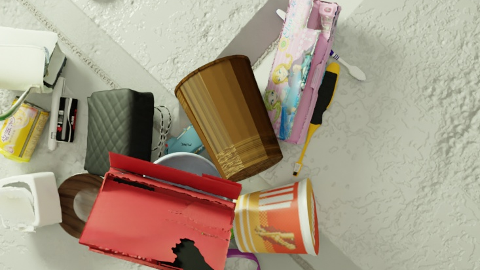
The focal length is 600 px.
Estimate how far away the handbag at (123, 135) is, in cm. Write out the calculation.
Opposite edges: (103, 90), (102, 176)
Actual size across the view ≈ 14.8 cm
Size in the image = sqrt((103 - 102)^2 + (176 - 90)^2) = 86 px
Depth = focal length * actual size / size in the image = 600 * 14.8 / 86 = 103.3 cm
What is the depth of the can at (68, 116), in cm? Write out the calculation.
Opposite edges: (69, 97), (64, 142)
Actual size across the view ≈ 8.0 cm
Size in the image = sqrt((69 - 64)^2 + (142 - 97)^2) = 45 px
Depth = focal length * actual size / size in the image = 600 * 8.0 / 45 = 106.7 cm
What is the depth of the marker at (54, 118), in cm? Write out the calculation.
Opposite edges: (59, 76), (50, 151)
Actual size across the view ≈ 13.5 cm
Size in the image = sqrt((59 - 50)^2 + (151 - 76)^2) = 76 px
Depth = focal length * actual size / size in the image = 600 * 13.5 / 76 = 106.6 cm
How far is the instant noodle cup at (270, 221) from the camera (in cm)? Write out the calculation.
Opposite edges: (233, 219), (317, 219)
Actual size across the view ≈ 13.6 cm
Size in the image = 317 - 233 = 84 px
Depth = focal length * actual size / size in the image = 600 * 13.6 / 84 = 97.1 cm
